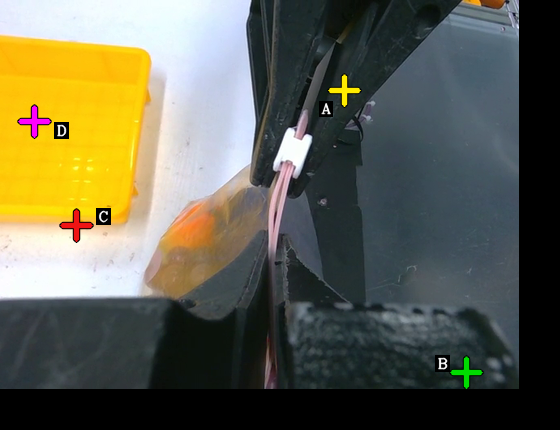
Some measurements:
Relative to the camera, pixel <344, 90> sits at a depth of 11.5 cm.
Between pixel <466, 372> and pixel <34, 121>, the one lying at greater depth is pixel <34, 121>.
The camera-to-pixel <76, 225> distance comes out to 44.1 cm.
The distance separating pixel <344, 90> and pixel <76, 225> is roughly 41.6 cm.
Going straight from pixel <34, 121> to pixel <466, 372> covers 57.6 cm.
